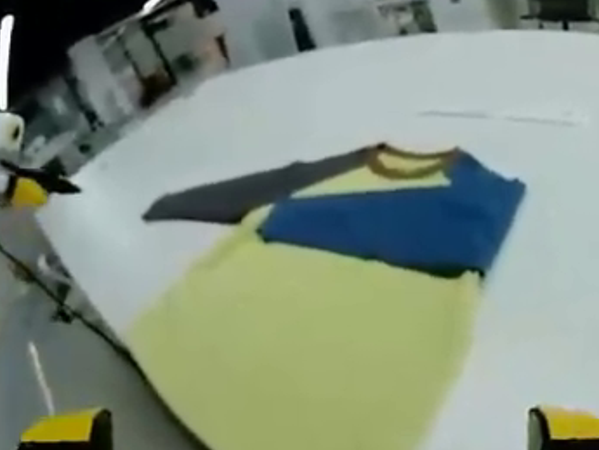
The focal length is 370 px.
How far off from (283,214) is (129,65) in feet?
18.760

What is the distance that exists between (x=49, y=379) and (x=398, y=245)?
0.546 meters

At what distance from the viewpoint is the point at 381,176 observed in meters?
0.483

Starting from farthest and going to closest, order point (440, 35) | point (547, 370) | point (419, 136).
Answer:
point (440, 35), point (419, 136), point (547, 370)

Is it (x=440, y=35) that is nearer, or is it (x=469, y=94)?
(x=469, y=94)

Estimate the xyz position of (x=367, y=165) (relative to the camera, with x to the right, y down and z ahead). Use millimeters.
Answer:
(96, -85, 517)

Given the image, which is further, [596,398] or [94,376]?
[94,376]

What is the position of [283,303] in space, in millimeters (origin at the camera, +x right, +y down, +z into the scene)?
(-16, 80, 374)

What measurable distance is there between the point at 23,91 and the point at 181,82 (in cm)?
252.1

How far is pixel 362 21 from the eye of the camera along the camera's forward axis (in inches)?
112.69

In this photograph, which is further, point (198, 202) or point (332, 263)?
point (198, 202)

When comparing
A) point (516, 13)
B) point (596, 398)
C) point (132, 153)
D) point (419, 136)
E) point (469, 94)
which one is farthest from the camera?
point (516, 13)

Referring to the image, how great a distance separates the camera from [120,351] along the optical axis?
43.0 centimetres

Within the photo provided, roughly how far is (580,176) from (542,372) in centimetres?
25.8

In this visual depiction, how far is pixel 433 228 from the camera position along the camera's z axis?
36.5cm

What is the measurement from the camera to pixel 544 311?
9.69 inches

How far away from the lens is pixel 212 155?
0.832 meters

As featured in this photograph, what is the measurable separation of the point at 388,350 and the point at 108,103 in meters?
5.926

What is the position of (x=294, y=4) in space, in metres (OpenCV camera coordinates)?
(-0.064, -1.805, 2.627)

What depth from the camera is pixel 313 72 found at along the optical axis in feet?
3.600

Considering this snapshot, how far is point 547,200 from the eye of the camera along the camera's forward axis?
333 mm

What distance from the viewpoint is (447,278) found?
314 millimetres

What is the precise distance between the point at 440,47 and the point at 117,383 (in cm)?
104.4
